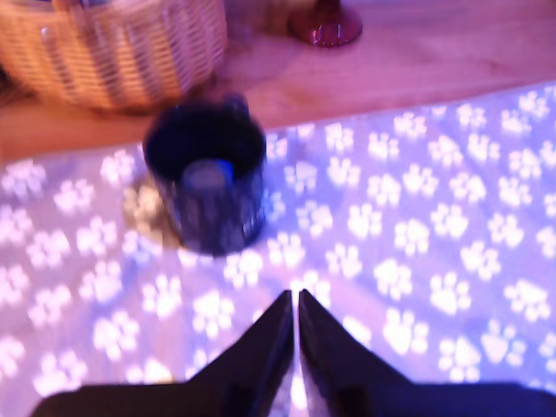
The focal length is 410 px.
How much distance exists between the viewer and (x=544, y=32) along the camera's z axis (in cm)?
51.9

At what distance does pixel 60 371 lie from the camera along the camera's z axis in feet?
0.922

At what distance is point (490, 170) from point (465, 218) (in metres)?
0.065

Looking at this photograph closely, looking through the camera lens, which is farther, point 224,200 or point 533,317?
point 533,317

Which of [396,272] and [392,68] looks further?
[392,68]

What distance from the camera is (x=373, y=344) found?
29.9 cm

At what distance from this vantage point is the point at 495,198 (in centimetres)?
37.5

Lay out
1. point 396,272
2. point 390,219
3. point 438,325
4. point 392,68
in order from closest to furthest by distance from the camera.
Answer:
point 438,325 < point 396,272 < point 390,219 < point 392,68

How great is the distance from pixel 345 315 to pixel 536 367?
0.139 m

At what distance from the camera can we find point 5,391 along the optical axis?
272 millimetres

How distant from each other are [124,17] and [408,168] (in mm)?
274

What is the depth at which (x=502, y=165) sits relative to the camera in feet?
1.298

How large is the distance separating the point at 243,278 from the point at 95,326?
0.366 ft

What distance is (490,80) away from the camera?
466mm

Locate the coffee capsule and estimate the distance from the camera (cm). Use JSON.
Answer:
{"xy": [207, 176], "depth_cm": 33.1}

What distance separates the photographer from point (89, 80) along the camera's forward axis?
14.15 inches

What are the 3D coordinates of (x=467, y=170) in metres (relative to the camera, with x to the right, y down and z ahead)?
(0.179, -0.036, 0.391)

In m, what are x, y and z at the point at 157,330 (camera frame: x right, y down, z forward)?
(-0.087, 0.088, 0.299)
